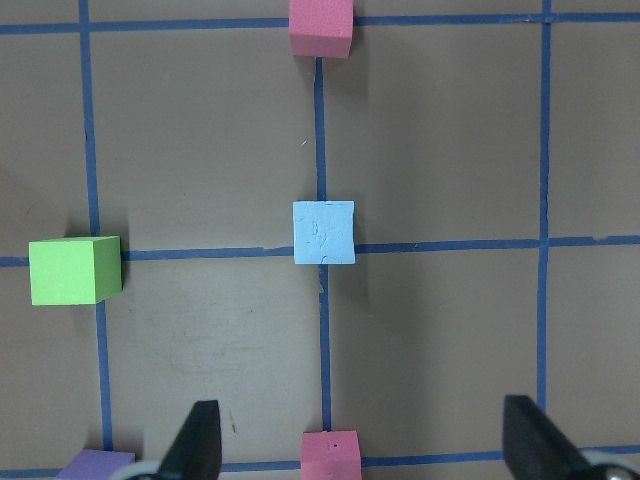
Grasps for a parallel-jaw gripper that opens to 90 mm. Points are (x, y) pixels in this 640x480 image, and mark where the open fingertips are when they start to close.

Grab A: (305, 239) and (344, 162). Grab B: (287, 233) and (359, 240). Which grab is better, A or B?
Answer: B

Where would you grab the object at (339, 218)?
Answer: [[285, 232], [361, 231]]

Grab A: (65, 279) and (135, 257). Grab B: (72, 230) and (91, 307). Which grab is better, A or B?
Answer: B

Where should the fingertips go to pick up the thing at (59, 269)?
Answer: [[54, 230], [104, 306]]

